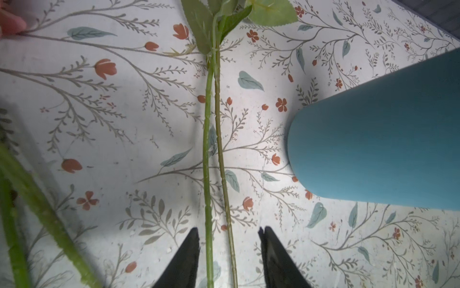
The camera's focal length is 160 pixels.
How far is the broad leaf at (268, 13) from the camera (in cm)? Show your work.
True size ≈ 4.3 cm
Edges: (250, 13), (296, 13)
Size in the image = 296 - 250 = 46 px
Depth = focal length × true size / size in the image = 160 × 4.3 / 46 = 15.0 cm
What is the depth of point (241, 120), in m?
0.167
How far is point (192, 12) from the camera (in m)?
0.147
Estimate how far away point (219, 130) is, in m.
0.152
